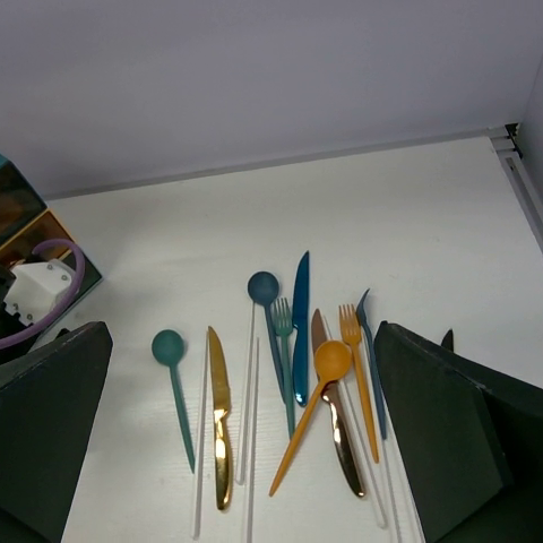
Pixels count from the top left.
| the orange spoon located at (332, 361) separation from fingertips | 37 cm |
| tool tip to the gold knife located at (218, 376) along axis | 17 cm |
| gap fingertips the teal spoon located at (169, 347) | 42 cm |
| fingertip plane to the dark blue handle located at (302, 336) | 21 cm |
